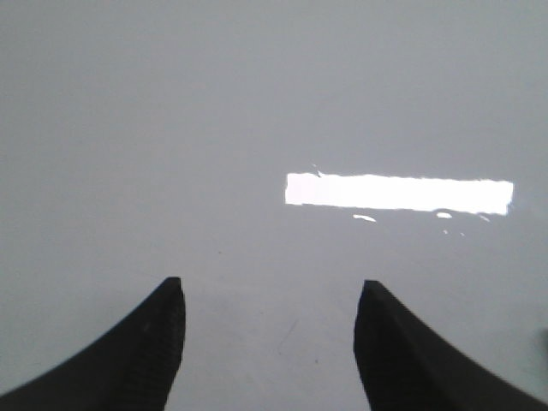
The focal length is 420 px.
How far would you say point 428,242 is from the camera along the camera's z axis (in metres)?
0.25

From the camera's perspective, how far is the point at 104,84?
0.29m

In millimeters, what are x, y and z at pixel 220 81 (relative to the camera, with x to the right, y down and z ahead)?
(-37, -74, 292)

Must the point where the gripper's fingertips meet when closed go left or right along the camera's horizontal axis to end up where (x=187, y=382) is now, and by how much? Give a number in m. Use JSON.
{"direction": "left", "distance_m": 0.045}

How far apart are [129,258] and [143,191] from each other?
4.1cm

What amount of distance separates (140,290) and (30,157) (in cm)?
11.2

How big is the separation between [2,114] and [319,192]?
21.0cm

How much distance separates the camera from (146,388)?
0.256 feet

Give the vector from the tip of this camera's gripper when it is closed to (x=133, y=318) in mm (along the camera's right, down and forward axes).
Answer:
(-29, -6, -29)

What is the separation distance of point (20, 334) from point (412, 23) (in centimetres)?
32.4

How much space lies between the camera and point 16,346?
22.5 cm

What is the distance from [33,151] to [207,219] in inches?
4.64

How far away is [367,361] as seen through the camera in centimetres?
10.4

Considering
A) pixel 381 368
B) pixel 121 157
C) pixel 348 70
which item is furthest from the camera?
pixel 348 70

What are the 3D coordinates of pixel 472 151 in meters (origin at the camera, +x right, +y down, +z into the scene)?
(0.129, -0.024, 0.277)

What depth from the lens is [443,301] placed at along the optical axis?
0.24m

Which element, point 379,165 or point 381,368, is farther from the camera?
point 379,165

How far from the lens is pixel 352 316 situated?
9.31 inches

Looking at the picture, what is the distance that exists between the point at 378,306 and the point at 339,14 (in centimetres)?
27.2

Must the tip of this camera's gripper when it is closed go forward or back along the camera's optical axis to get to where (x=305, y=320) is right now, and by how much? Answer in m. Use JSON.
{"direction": "forward", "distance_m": 0.118}

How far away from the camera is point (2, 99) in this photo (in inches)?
10.98

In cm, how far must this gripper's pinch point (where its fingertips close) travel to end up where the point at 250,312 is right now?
12.4

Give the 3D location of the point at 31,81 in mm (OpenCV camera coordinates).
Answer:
(-162, -71, 285)

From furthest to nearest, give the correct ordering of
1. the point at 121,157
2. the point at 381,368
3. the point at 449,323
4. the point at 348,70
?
the point at 348,70 → the point at 121,157 → the point at 449,323 → the point at 381,368

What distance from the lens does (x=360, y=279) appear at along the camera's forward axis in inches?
9.60

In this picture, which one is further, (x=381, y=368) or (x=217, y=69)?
(x=217, y=69)
